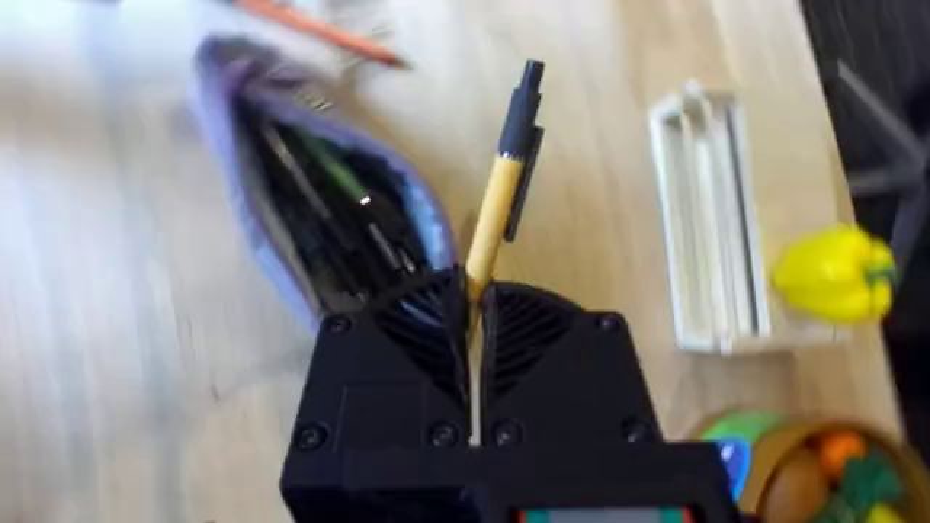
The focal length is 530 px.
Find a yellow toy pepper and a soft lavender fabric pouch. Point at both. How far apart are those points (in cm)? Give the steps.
Yellow toy pepper: pixel (834, 269), depth: about 32.6 cm
Soft lavender fabric pouch: pixel (247, 73), depth: about 30.5 cm
Difference in the image plane: about 36.9 cm
Depth difference = 32.6 - 30.5 = 2.1 cm
Straight-line distance = sqrt(difference in the image plane^2 + depth difference^2) = sqrt(36.9^2 + 2.1^2) = 37.0 cm
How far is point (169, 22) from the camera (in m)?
0.376
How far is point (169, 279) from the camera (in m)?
0.352
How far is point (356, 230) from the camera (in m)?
0.343
